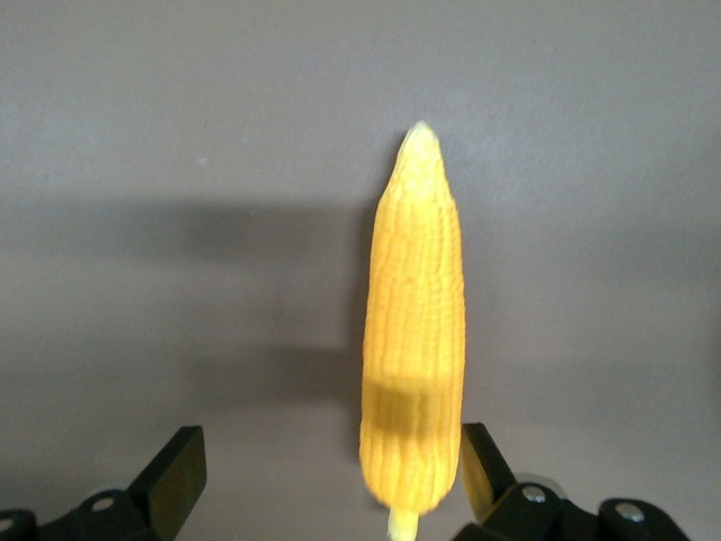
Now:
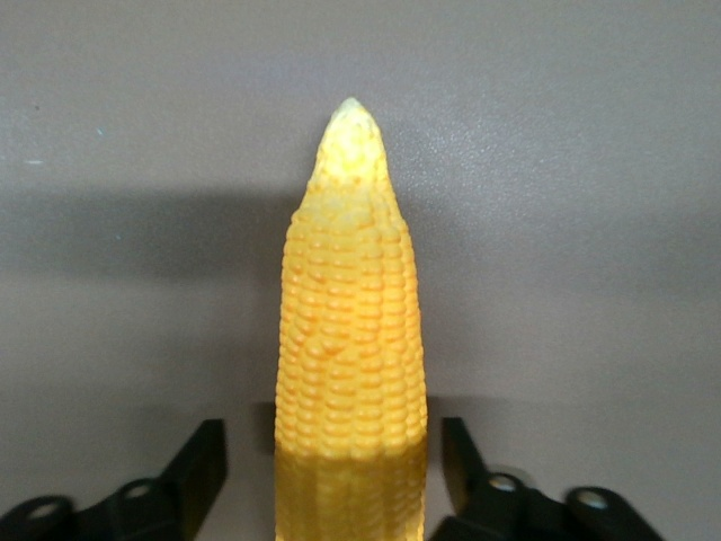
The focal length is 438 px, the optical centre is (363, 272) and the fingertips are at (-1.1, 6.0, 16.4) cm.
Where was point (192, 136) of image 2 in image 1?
[306, 143]
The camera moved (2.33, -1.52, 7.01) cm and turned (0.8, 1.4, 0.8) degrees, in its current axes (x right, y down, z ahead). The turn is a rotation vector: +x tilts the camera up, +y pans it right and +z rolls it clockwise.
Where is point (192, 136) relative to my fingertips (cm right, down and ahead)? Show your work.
Same point in image 1: (306, 143)
Lens distortion: small
With the camera's turn undone = (306, 143) rotated by (-0.8, -1.4, -0.8) degrees = (294, 150)
Shift in x = 294 - 192 = 102 px
Pixels from centre = 294 - 363 = -69 px
Depth = (focal length * move right - pixels from centre * move ahead) / shift = (438 * 2.33 - (-69) * 7.01) / 102 = (1020.54 - (-483.69)) / 102 = 1504.23 / 102 = 14.7 cm
Right of the camera = (x - centre x) * depth / focal length = (192 - 363) * 14.7 / 438 = -5.7 cm
Down from the camera = (y - centre y) * depth / focal length = (136 - 272) * 14.7 / 438 = -4.6 cm
From the fingertips = (right, down, depth) - fingertips = (-5.7, -4.6, 14.7) - (-1.1, 6.0, 16.4) = (-4.6, -10.6, -1.7) cm
Would the fingertips close on that exact spot? no
